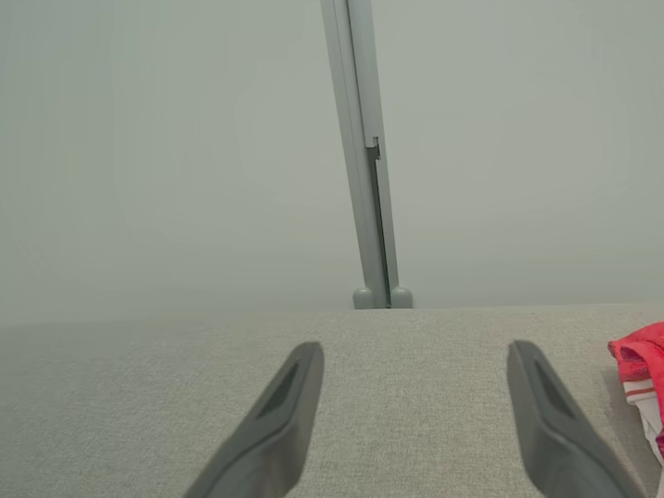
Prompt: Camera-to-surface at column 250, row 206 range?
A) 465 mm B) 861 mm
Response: B)

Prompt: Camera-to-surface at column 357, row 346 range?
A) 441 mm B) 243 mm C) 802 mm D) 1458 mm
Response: A)

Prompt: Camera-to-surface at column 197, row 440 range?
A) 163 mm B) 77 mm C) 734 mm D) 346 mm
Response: D)

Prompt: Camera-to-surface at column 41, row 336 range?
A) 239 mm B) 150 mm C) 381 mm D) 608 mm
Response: D)

